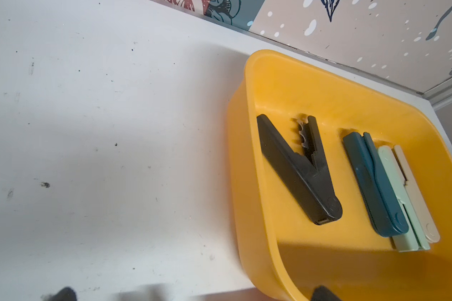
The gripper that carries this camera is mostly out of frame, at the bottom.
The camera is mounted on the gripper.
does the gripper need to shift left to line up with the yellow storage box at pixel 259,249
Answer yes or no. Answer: no
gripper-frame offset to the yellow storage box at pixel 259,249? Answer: right 5.1 cm, down 5.1 cm and forward 7.4 cm
